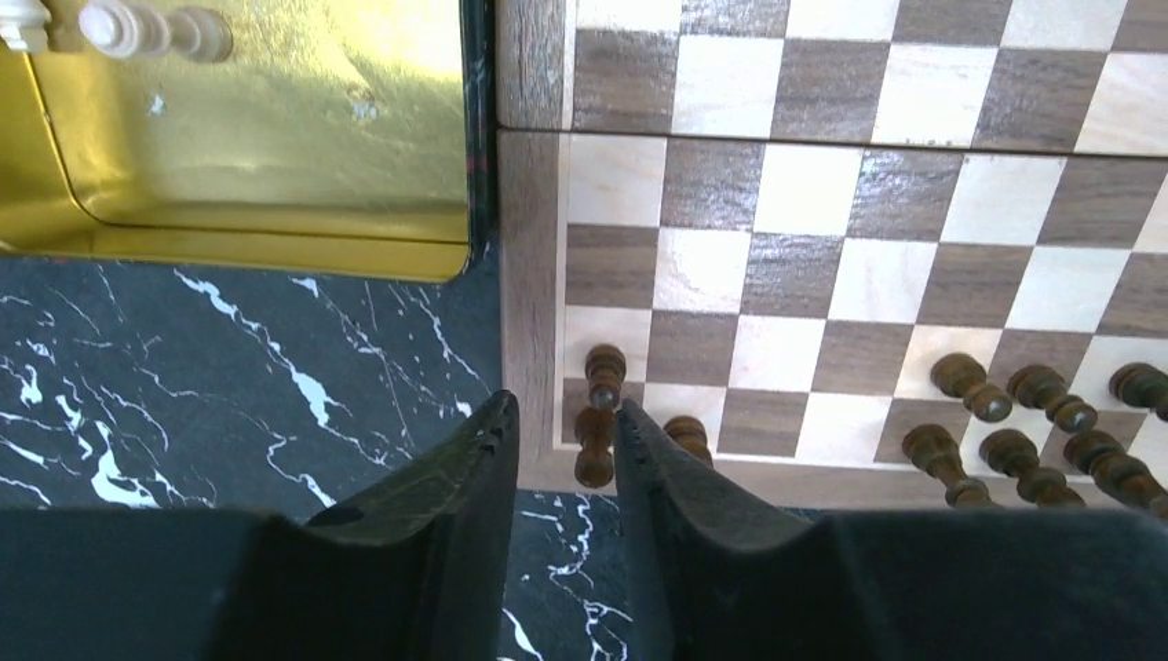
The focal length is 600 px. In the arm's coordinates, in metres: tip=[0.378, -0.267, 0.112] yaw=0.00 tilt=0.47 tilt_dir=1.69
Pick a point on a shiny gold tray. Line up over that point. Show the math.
Shiny gold tray: at (273, 159)
Going straight down, the gripper lands at: (577, 309)
Offset right in the image ≈ -0.113 m
Offset up in the image ≈ 0.049 m
Image right, in the arm's axes = (cos(yaw), sin(yaw)) = (cos(0.00), sin(0.00)) = (1.000, 0.000)
Image up, in the arm's axes = (-sin(yaw), cos(yaw)) = (0.000, 1.000)
Move = offset right × image right + offset up × image up = -0.113 × (1.000, 0.000) + 0.049 × (0.000, 1.000) = (-0.113, 0.049) m
Goal = tip + move = (0.378, -0.267) + (-0.113, 0.049) = (0.265, -0.218) m
Length of the move = √((-0.113)² + 0.049²) = 0.123 m
Lined up before moving (within 0.02 m)? 0.123 ≥ 0.02, so no
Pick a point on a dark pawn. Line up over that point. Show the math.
Dark pawn: at (959, 372)
Going straight down, the gripper lands at: (577, 309)
Offset right in the image ≈ 0.133 m
Offset up in the image ≈ -0.016 m
Image right, in the arm's axes = (cos(yaw), sin(yaw)) = (cos(0.00), sin(0.00)) = (1.000, 0.000)
Image up, in the arm's axes = (-sin(yaw), cos(yaw)) = (0.000, 1.000)
Move = offset right × image right + offset up × image up = 0.133 × (1.000, 0.000) + (-0.016) × (0.000, 1.000) = (0.133, -0.016) m
Goal = tip + move = (0.378, -0.267) + (0.133, -0.016) = (0.511, -0.283) m
Length of the move = √(0.133² + (-0.016)²) = 0.134 m
Lined up before moving (within 0.02 m)? 0.134 ≥ 0.02, so no
